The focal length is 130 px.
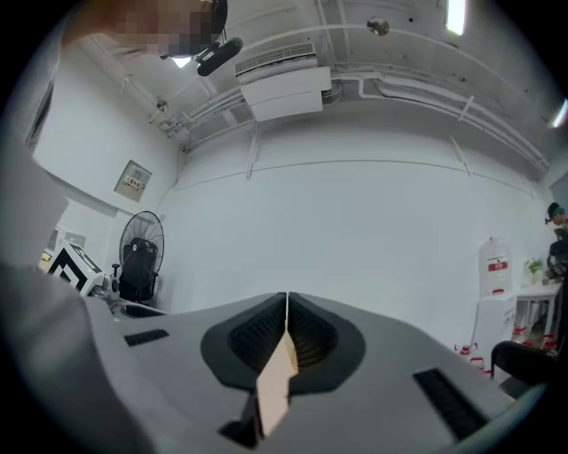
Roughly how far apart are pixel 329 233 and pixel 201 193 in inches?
68.80

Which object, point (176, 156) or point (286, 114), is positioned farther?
point (176, 156)

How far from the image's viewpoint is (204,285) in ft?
3.913

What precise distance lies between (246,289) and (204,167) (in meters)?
1.977

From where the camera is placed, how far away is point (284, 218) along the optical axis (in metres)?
1.163

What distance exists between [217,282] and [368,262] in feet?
4.315

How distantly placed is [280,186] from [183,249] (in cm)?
144.1

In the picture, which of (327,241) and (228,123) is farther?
(228,123)

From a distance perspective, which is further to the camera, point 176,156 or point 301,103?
point 176,156

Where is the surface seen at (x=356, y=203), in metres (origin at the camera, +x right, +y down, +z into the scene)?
(0.573, -0.191, 1.016)

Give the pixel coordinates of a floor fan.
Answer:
[143,257]

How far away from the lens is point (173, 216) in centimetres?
175.0

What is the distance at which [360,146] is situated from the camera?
3.863 feet

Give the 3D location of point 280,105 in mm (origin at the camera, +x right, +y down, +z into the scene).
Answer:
(-64, -1441, 1261)

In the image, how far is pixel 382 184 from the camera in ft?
3.253

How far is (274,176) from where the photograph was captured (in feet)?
4.444

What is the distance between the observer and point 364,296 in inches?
31.13

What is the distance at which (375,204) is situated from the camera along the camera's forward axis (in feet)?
3.161

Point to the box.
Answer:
(275, 387)
